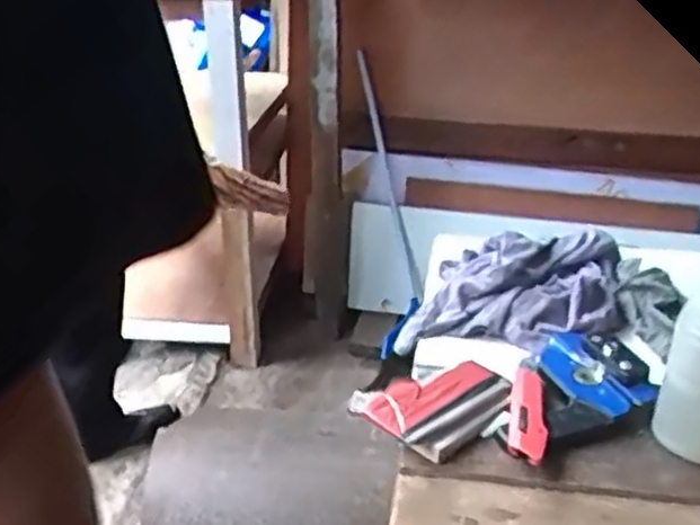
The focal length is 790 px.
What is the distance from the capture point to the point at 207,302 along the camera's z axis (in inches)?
98.48

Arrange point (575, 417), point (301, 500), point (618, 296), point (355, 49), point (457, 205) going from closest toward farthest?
point (575, 417) < point (618, 296) < point (301, 500) < point (457, 205) < point (355, 49)

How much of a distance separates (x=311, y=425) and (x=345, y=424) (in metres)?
0.101

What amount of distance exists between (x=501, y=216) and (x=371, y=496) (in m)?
1.283

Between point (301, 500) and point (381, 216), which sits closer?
point (301, 500)

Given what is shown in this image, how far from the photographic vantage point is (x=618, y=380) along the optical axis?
771mm

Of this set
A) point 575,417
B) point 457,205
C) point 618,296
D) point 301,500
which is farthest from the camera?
point 457,205

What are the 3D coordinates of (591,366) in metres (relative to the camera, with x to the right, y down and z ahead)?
(0.242, 0.105, 0.790)

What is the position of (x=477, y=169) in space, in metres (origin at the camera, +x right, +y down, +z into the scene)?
(0.414, -0.303, 2.564)

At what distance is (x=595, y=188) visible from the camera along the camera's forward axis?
2.309 m

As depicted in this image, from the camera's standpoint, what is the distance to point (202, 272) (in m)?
2.527

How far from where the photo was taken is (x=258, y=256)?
278.1 cm

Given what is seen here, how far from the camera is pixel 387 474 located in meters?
1.445

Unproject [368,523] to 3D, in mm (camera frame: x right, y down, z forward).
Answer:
(33, 477, 1445)

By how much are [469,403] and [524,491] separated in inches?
4.01

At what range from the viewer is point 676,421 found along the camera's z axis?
28.17 inches

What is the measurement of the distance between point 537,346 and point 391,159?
5.837 feet

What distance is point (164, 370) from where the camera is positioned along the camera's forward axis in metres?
2.427

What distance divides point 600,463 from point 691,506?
0.080 metres

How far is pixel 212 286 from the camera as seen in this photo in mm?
2473

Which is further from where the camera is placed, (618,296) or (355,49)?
(355,49)

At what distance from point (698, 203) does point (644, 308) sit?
153.0cm
